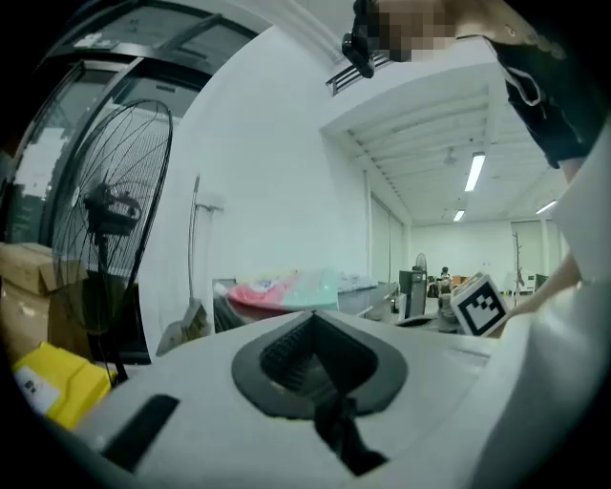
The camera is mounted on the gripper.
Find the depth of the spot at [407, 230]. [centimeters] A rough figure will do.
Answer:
Approximately 456 cm.
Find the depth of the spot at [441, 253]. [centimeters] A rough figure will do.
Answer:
Approximately 392 cm.
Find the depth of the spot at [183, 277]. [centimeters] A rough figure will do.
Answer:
Approximately 58 cm.
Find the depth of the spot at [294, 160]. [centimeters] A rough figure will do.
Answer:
Approximately 113 cm.
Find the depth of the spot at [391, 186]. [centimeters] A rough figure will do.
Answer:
Approximately 284 cm.
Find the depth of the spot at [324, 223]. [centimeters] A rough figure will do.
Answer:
Approximately 137 cm.
